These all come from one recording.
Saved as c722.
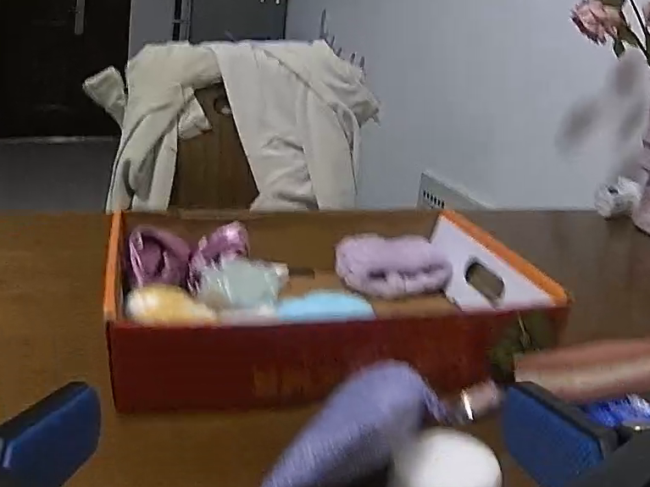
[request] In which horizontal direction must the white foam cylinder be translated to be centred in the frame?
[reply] left
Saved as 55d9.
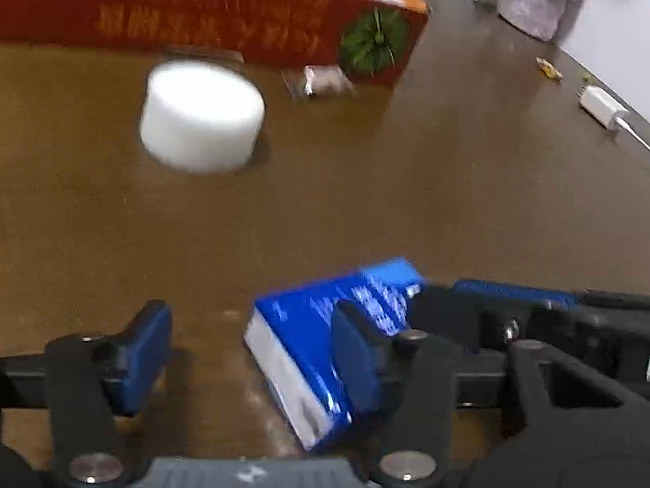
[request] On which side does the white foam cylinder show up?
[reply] left
